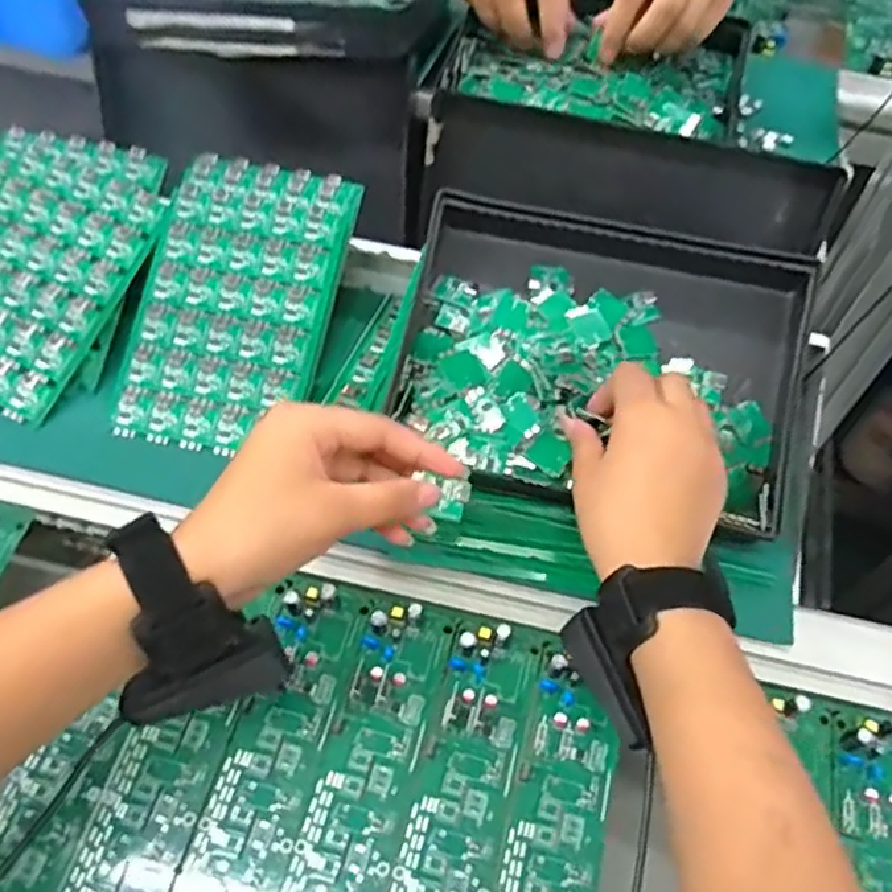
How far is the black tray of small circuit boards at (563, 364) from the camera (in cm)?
44.5
